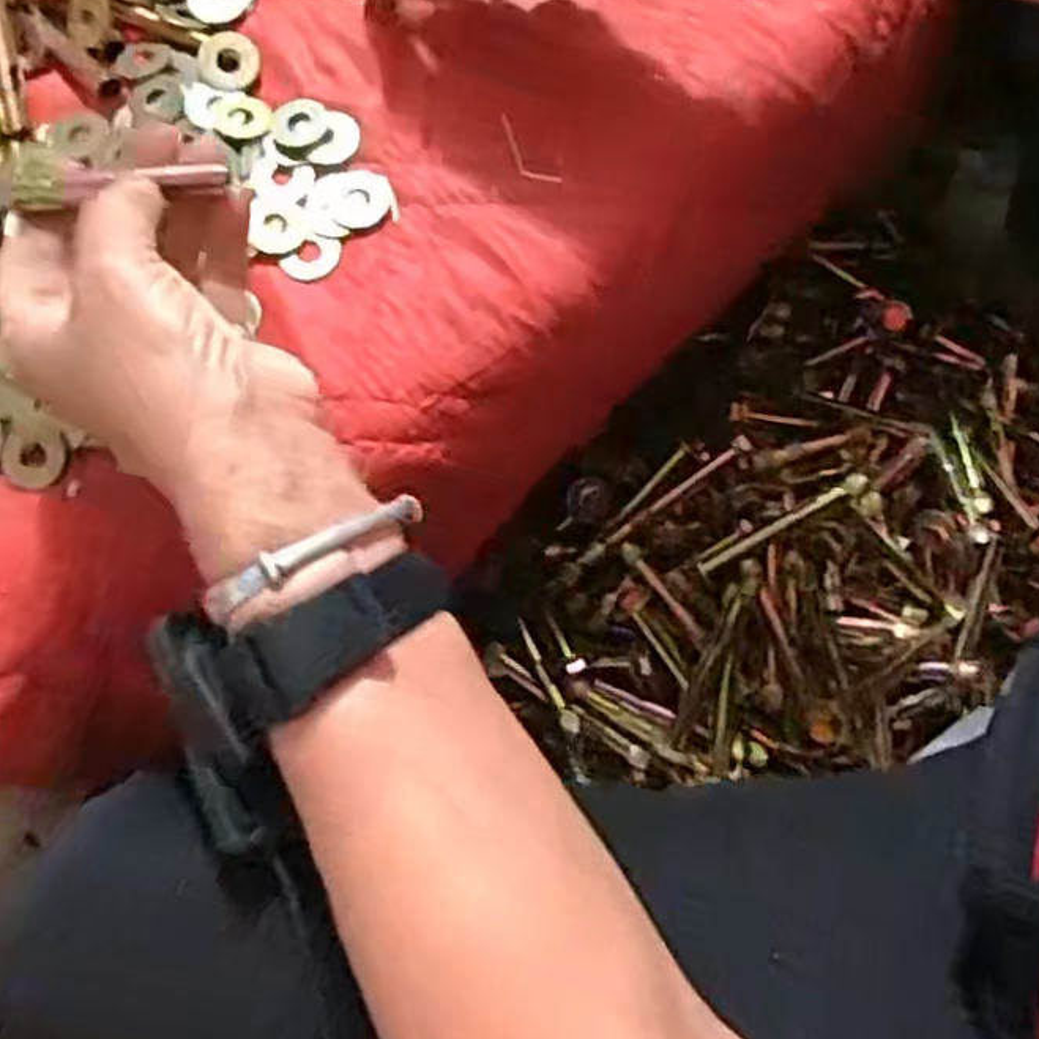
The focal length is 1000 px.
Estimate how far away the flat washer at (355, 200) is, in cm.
40.5
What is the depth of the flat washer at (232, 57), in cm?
41.9
